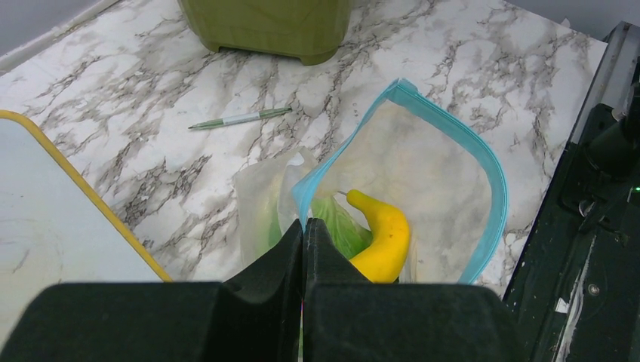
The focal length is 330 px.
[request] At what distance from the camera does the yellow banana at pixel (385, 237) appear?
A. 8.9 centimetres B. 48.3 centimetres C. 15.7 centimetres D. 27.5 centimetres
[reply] D.
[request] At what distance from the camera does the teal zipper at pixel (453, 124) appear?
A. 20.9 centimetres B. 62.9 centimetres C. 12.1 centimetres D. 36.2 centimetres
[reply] A.
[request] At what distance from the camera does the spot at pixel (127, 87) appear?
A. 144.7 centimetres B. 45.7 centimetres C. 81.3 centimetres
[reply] B.
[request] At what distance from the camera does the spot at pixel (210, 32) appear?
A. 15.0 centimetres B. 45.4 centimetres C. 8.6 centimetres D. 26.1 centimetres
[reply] B.
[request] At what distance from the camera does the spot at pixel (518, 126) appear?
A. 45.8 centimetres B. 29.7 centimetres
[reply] A.
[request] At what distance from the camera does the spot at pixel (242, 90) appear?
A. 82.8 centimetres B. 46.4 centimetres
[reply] B.
